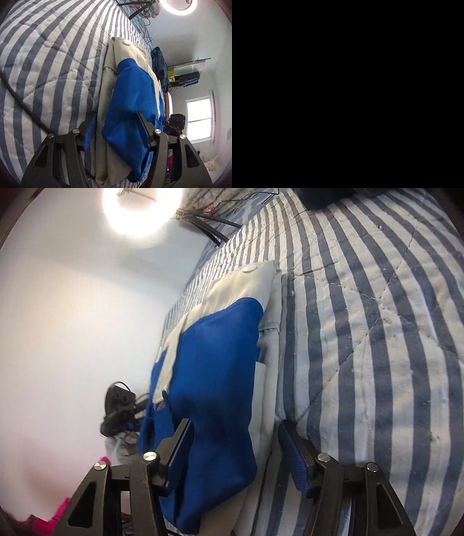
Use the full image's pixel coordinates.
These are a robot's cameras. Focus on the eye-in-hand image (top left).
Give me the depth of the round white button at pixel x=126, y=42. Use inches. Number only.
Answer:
5.5
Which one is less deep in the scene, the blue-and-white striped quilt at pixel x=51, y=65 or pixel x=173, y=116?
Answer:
blue-and-white striped quilt at pixel x=51, y=65
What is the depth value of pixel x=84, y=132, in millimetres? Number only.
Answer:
73
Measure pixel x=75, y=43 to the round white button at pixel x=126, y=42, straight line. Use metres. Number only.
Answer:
0.085
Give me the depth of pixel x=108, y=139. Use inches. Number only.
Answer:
3.6
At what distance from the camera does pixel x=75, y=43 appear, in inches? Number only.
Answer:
4.1
